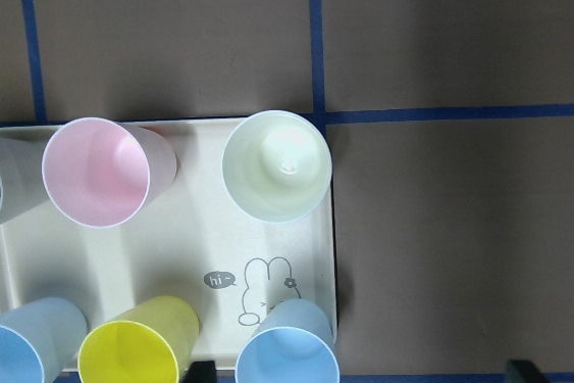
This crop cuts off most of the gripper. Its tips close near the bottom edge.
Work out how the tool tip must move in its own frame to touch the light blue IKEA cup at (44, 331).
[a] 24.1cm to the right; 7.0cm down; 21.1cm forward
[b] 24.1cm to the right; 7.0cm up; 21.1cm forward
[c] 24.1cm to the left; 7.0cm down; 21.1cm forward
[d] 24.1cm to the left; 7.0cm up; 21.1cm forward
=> c
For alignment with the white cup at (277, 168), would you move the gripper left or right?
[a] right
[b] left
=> b
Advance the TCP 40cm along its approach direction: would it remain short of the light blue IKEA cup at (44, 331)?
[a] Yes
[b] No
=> b
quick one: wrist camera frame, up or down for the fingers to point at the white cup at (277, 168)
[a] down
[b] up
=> b
